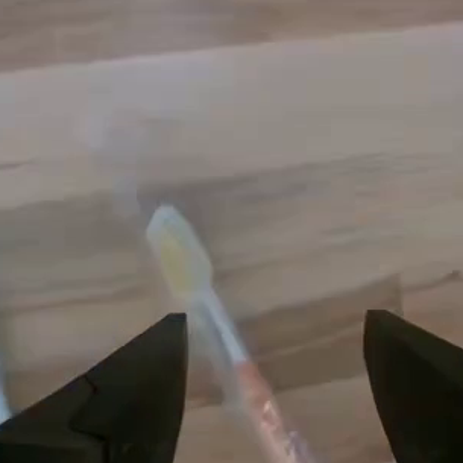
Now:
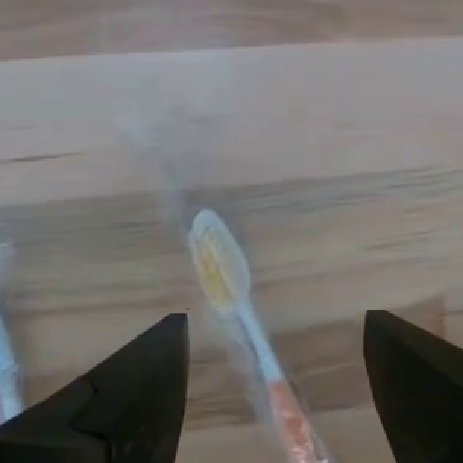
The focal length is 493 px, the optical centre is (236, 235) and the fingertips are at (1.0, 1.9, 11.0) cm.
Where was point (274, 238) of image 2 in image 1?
[232, 227]
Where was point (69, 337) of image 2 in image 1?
[45, 332]
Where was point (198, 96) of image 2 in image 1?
[150, 100]
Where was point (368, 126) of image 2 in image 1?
[316, 118]
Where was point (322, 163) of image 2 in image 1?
[273, 154]
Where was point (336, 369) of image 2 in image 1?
[298, 350]
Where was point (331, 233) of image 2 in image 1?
[286, 220]
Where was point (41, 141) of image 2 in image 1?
[5, 151]
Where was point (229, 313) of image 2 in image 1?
[193, 301]
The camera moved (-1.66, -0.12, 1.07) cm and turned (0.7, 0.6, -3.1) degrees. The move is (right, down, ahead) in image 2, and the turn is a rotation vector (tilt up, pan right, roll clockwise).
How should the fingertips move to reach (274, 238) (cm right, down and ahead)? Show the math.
In image 1: (232, 227)
Lens distortion: small
Corrected for the turn = (232, 227) rotated by (-0.7, -0.6, 3.1) degrees = (227, 233)
Shift in x = 227 − 274 = -47 px
Pixels from centre = 227 − 236 = -9 px
Depth = (focal length × move right − pixels from centre × move ahead) ÷ shift = (493 × (-1.66) − (-9) × 1.07) ÷ (-47) = (-818.38 − (-9.63)) ÷ (-47) = -808.75 ÷ (-47) = 17.2 cm
Right of the camera = (x − centre x) × depth ÷ focal length = (274 − 236) × 17.2 ÷ 493 = 1.3 cm
Down from the camera = (y − centre y) × depth ÷ focal length = (238 − 235) × 17.2 ÷ 493 = 0.1 cm
From the fingertips = (right, down, depth) − fingertips = (1.3, 0.1, 17.2) − (1.0, 1.9, 11.0) = (0.3, -1.8, 6.2) cm
Is that point where the fingertips would close? no
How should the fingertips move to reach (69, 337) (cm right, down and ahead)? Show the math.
In image 1: (45, 332)
Lens distortion: small
Corrected for the turn = (45, 332) rotated by (-0.7, -0.6, 3.1) degrees = (33, 328)
Shift in x = 33 − 69 = -36 px
Pixels from centre = 33 − 236 = -203 px
Depth = (focal length × move right − pixels from centre × move ahead) ÷ shift = (493 × (-1.66) − (-203) × 1.07) ÷ (-36) = (-818.38 − (-217.21)) ÷ (-36) = -601.17 ÷ (-36) = 16.7 cm
Right of the camera = (x − centre x) × depth ÷ focal length = (69 − 236) × 16.7 ÷ 493 = -5.7 cm
Down from the camera = (y − centre y) × depth ÷ focal length = (337 − 235) × 16.7 ÷ 493 = 3.5 cm
From the fingertips = (right, down, depth) − fingertips = (-5.7, 3.5, 16.7) − (1.0, 1.9, 11.0) = (-6.7, 1.6, 5.7) cm
Is that point where the fingertips would close? no
